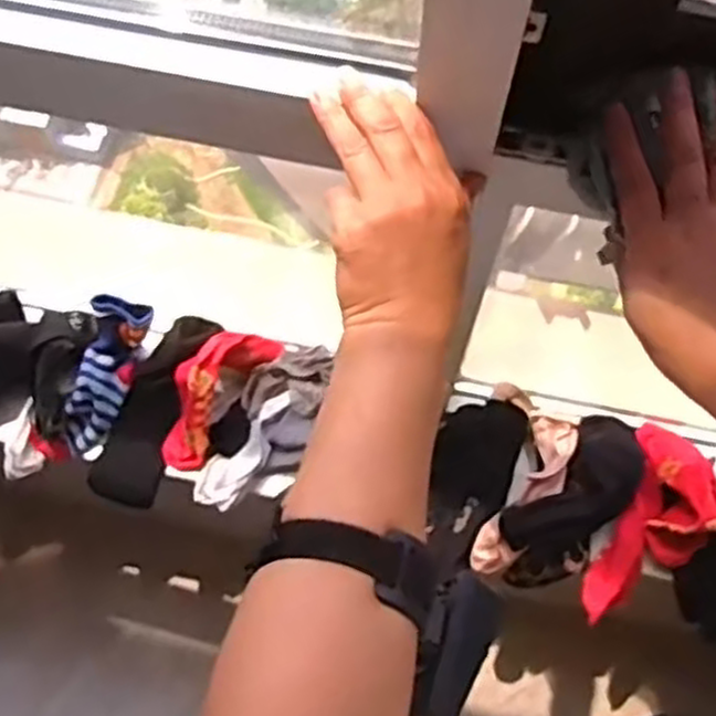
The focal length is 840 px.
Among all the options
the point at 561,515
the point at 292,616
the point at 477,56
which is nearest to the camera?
the point at 292,616

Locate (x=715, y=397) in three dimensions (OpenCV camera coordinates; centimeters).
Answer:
(18.4, 2.0, 42.5)

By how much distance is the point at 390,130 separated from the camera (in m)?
0.453

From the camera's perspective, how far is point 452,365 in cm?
99.4

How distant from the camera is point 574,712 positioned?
1332 mm

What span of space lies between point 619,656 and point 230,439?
2.493 ft

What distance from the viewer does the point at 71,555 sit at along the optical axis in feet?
4.524

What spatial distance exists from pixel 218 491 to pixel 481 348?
1.165ft

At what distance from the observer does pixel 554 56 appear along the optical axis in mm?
462

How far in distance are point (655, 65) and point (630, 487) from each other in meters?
0.575

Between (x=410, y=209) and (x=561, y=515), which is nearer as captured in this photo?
(x=410, y=209)

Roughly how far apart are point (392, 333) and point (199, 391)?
535 mm

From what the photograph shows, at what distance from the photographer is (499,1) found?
1.250 feet

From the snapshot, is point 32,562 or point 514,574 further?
point 32,562

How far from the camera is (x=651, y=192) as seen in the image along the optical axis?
451mm

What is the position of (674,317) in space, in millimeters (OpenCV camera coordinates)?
(168, -22, 438)

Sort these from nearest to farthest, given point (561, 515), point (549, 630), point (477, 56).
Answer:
1. point (477, 56)
2. point (561, 515)
3. point (549, 630)

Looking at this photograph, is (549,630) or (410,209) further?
(549,630)

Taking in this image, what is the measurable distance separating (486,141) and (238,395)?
0.577 meters

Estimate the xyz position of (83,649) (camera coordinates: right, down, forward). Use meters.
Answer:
(-0.434, 0.463, 1.359)

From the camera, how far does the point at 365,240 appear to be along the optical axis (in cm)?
43.8

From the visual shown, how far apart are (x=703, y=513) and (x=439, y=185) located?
2.026ft

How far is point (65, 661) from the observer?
1.358m
